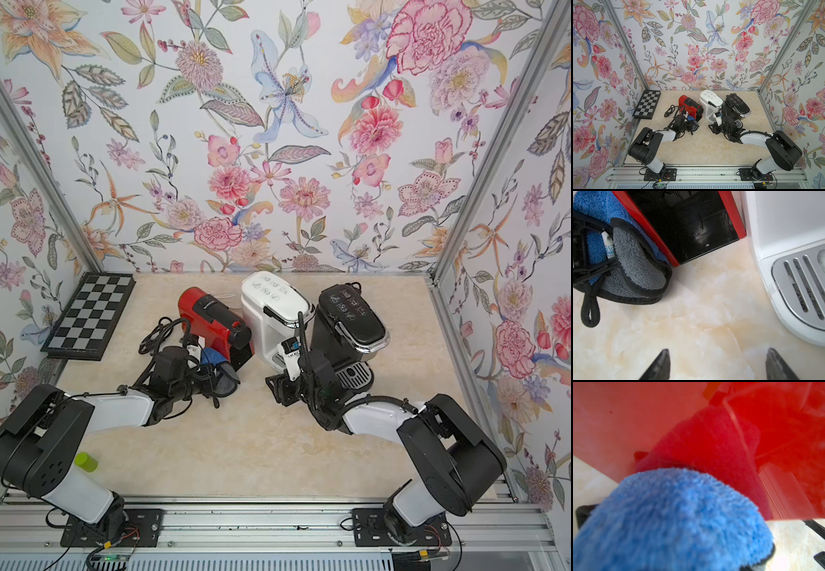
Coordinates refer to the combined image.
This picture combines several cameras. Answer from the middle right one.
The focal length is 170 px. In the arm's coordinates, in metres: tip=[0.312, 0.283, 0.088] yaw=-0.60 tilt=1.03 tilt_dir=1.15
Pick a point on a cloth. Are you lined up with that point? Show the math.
Cloth: at (638, 266)
Where the gripper would land, going straight down: (741, 365)
Gap right in the picture ≈ -0.084 m
Gap up in the picture ≈ 0.077 m
Picture right, in the arm's axes = (cos(yaw), sin(yaw)) = (cos(-0.60), sin(-0.60)) = (0.825, -0.565)
Picture up, in the arm's axes = (-sin(yaw), cos(yaw)) = (0.565, 0.825)
Move = gap right · picture right + gap up · picture up = -0.084 · (0.825, -0.565) + 0.077 · (0.565, 0.825) = (-0.026, 0.111) m
Target = tip + move = (0.312, 0.283) + (-0.026, 0.111) = (0.286, 0.394) m
Length of the move = √((-0.026)² + 0.111²) = 0.114 m
Lined up (within 0.02 m)? 0.114 ≥ 0.02, so no
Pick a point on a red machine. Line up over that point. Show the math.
Red machine: at (690, 224)
Where the gripper would land, going straight down: (741, 365)
Gap right in the picture ≈ -0.048 m
Gap up in the picture ≈ 0.141 m
Picture right, in the arm's axes = (cos(yaw), sin(yaw)) = (cos(-0.60), sin(-0.60)) = (0.825, -0.565)
Picture up, in the arm's axes = (-sin(yaw), cos(yaw)) = (0.565, 0.825)
Move = gap right · picture right + gap up · picture up = -0.048 · (0.825, -0.565) + 0.141 · (0.565, 0.825) = (0.040, 0.143) m
Target = tip + move = (0.312, 0.283) + (0.040, 0.143) = (0.352, 0.426) m
Length of the move = √(0.040² + 0.143²) = 0.148 m
Lined up before the move (within 0.02 m)? 0.148 ≥ 0.02, so no
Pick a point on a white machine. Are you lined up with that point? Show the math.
White machine: at (808, 198)
Where the gripper would land, going straight down: (741, 365)
Gap right in the picture ≈ 0.075 m
Gap up in the picture ≈ 0.110 m
Picture right, in the arm's axes = (cos(yaw), sin(yaw)) = (cos(-0.60), sin(-0.60)) = (0.825, -0.565)
Picture up, in the arm's axes = (-sin(yaw), cos(yaw)) = (0.565, 0.825)
Move = gap right · picture right + gap up · picture up = 0.075 · (0.825, -0.565) + 0.110 · (0.565, 0.825) = (0.124, 0.048) m
Target = tip + move = (0.312, 0.283) + (0.124, 0.048) = (0.436, 0.331) m
Length of the move = √(0.124² + 0.048²) = 0.133 m
Lined up (within 0.02 m)? 0.133 ≥ 0.02, so no
